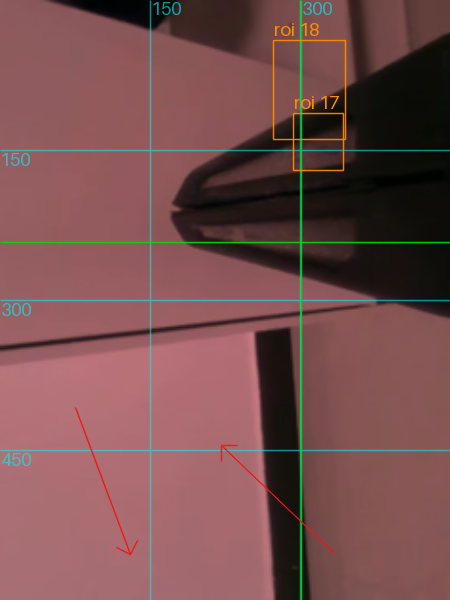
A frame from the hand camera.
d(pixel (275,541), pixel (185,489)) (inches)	6.8
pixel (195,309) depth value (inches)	15.0
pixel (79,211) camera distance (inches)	13.1
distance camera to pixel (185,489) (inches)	27.1
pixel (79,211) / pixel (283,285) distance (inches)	7.2
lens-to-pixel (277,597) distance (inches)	30.3
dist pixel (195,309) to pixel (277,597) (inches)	22.2
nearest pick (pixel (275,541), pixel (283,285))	pixel (283,285)
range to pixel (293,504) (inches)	31.0
